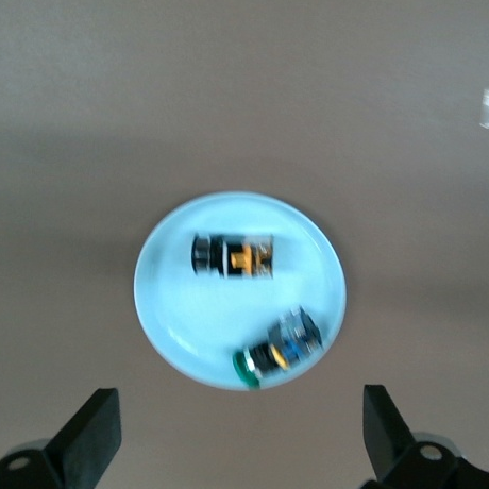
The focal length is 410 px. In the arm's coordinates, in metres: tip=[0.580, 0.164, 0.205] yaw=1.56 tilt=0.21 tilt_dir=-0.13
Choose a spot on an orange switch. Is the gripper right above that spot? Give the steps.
Orange switch: at (233, 256)
Going straight down, the gripper lands at: (262, 247)
Gap right in the image: about -0.024 m
Gap up in the image: about -0.004 m
Image right, in the arm's axes = (cos(yaw), sin(yaw)) = (cos(1.56), sin(1.56)) = (0.011, 1.000)
Image up, in the arm's axes = (-sin(yaw), cos(yaw)) = (-1.000, 0.011)
Move = gap right * image right + gap up * image up = -0.024 * (0.011, 1.000) + (-0.004) * (-1.000, 0.011) = (0.004, -0.024) m
New position = tip + move = (0.580, 0.164) + (0.004, -0.024) = (0.584, 0.140) m
Distance to move = sqrt(0.004^2 + (-0.024)^2) = 0.024 m
Lined up (within 0.02 m)? 0.024 >= 0.02, so no
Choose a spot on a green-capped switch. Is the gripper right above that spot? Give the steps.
Green-capped switch: at (277, 351)
Going straight down, the gripper lands at: (262, 247)
Gap right in the image: about 0.011 m
Gap up in the image: about -0.092 m
Image right, in the arm's axes = (cos(yaw), sin(yaw)) = (cos(1.56), sin(1.56)) = (0.011, 1.000)
Image up, in the arm's axes = (-sin(yaw), cos(yaw)) = (-1.000, 0.011)
Move = gap right * image right + gap up * image up = 0.011 * (0.011, 1.000) + (-0.092) * (-1.000, 0.011) = (0.092, 0.010) m
New position = tip + move = (0.580, 0.164) + (0.092, 0.010) = (0.672, 0.174) m
Distance to move = sqrt(0.092^2 + 0.010^2) = 0.093 m
Lined up (within 0.02 m)? 0.093 >= 0.02, so no
